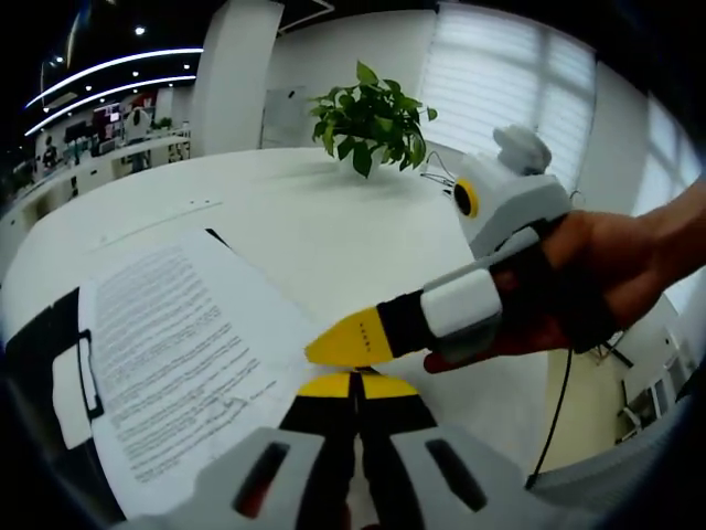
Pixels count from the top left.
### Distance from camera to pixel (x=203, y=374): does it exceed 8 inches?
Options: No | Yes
No

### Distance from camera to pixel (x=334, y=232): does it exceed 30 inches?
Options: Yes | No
No

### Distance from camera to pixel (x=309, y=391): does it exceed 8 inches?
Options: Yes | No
No

